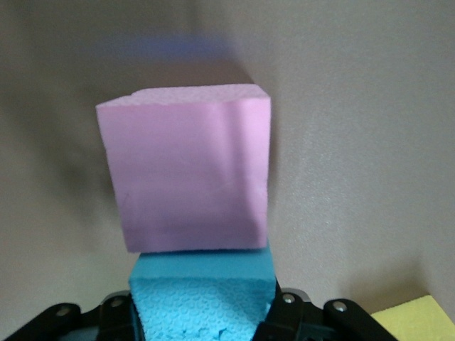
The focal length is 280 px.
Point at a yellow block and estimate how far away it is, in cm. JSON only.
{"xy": [417, 320], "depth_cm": 18.6}
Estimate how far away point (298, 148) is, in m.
0.159
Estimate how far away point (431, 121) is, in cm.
15.1
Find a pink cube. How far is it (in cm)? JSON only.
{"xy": [187, 148], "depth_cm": 9.9}
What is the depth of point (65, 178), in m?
0.171
